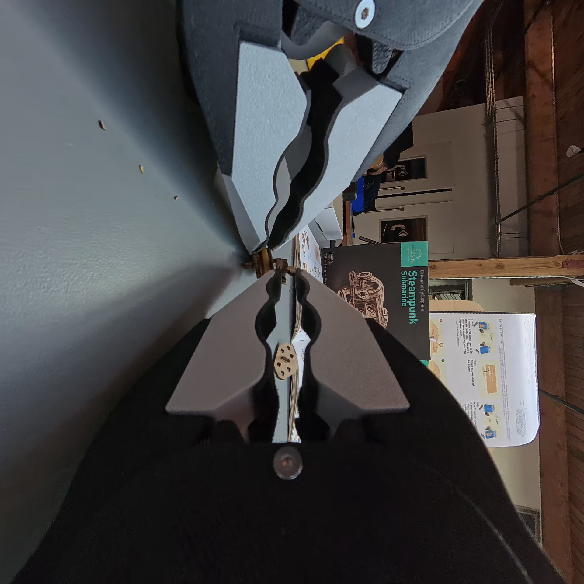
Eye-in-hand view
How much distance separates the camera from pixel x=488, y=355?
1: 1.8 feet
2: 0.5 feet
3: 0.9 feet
1
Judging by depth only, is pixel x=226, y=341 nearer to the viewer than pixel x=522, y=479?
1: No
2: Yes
2
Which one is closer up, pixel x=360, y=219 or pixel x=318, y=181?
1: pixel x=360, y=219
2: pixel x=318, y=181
2
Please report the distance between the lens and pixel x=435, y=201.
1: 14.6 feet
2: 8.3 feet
1
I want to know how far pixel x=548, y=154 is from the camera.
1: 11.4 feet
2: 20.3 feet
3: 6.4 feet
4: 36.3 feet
1
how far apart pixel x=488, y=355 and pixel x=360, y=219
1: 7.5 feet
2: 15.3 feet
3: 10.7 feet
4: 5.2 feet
2
